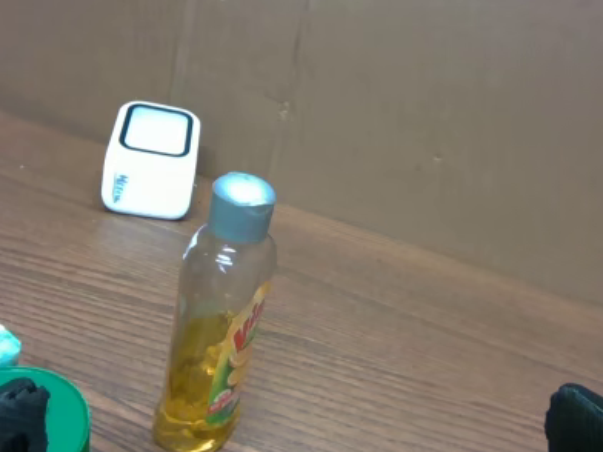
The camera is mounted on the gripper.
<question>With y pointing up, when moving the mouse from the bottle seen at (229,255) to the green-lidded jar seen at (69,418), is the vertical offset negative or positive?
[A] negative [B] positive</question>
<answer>A</answer>
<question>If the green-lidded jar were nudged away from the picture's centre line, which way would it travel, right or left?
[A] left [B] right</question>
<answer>A</answer>
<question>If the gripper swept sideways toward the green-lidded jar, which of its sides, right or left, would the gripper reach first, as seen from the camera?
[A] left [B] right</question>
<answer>B</answer>
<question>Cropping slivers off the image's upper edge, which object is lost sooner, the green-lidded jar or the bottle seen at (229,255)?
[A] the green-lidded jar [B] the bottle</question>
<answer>B</answer>
